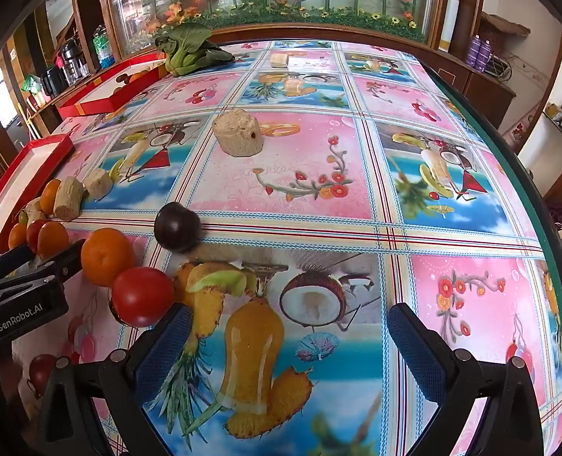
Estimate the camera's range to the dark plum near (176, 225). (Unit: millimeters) 119 mm
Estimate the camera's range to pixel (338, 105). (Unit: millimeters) 230 mm
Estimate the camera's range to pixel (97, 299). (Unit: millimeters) 114 mm
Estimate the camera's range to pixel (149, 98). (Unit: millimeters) 287 mm
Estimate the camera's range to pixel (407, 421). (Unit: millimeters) 72 mm
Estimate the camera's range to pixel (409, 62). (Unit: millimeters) 350 mm
